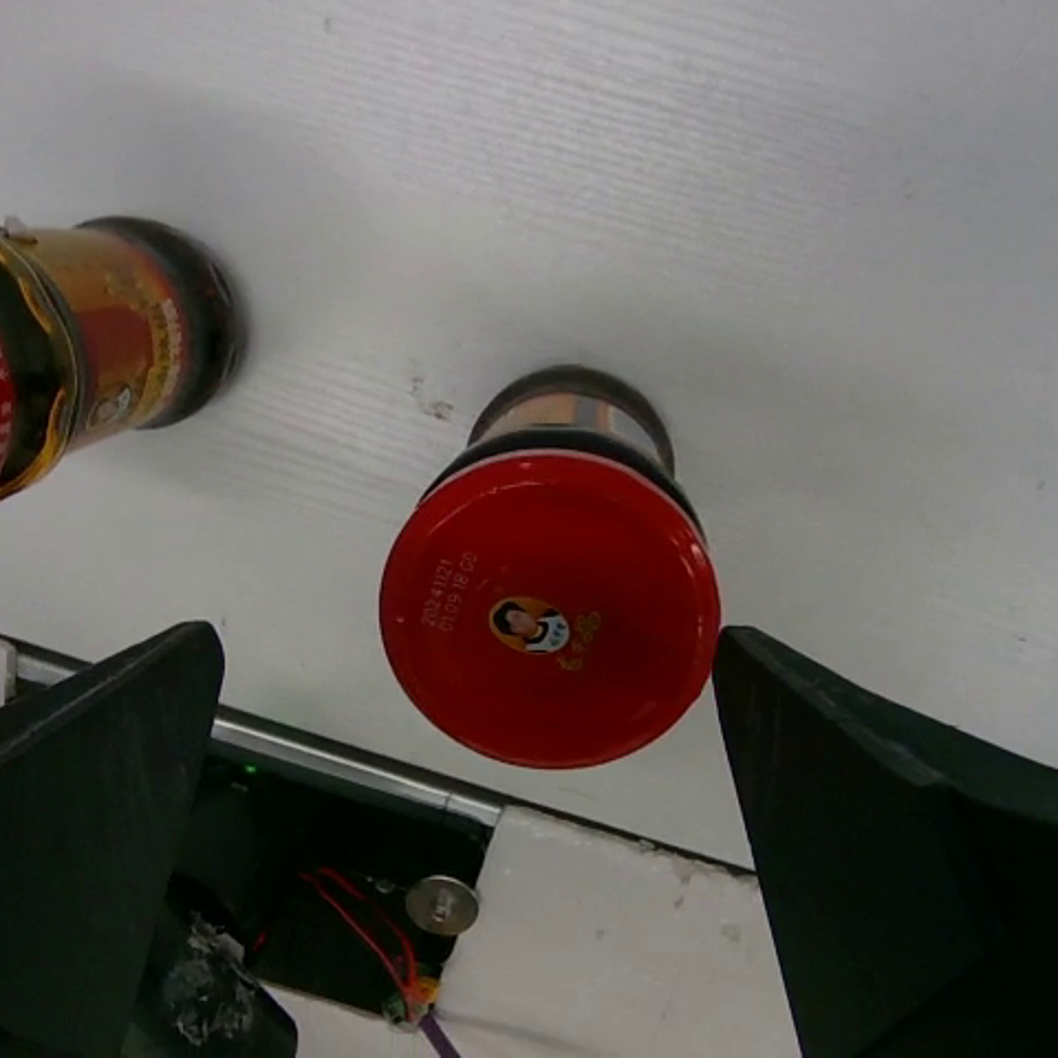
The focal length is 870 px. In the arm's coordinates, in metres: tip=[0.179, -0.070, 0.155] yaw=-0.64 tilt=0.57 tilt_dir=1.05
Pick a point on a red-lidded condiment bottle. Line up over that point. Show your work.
Red-lidded condiment bottle: at (554, 611)
Spot straight below the gripper: (473, 613)
Offset right in the picture ≈ 0.015 m
Offset up in the picture ≈ 0.001 m
Picture right, in the arm's axes = (cos(yaw), sin(yaw)) = (cos(-0.64), sin(-0.64)) = (0.802, -0.597)
Picture up, in the arm's axes = (-sin(yaw), cos(yaw)) = (0.597, 0.802)
Move = offset right * picture right + offset up * picture up = 0.015 * (0.802, -0.597) + 0.001 * (0.597, 0.802) = (0.013, -0.008) m
Target = tip + move = (0.179, -0.070) + (0.013, -0.008) = (0.192, -0.078) m
Length of the move = sqrt(0.013^2 + (-0.008)^2) = 0.015 m
Lined up before moving (within 0.02 m)? 0.015 < 0.02, so yes
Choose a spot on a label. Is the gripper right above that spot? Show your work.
Label: at (117, 292)
Spot straight below the gripper: (473, 613)
Offset right in the picture ≈ -0.096 m
Offset up in the picture ≈ 0.055 m
Picture right, in the arm's axes = (cos(yaw), sin(yaw)) = (cos(-0.64), sin(-0.64)) = (0.802, -0.597)
Picture up, in the arm's axes = (-sin(yaw), cos(yaw)) = (0.597, 0.802)
Move = offset right * picture right + offset up * picture up = -0.096 * (0.802, -0.597) + 0.055 * (0.597, 0.802) = (-0.044, 0.101) m
Target = tip + move = (0.179, -0.070) + (-0.044, 0.101) = (0.135, 0.031) m
Length of the move = sqrt((-0.044)^2 + 0.101^2) = 0.110 m
Lined up (within 0.02 m)? 0.110 >= 0.02, so no
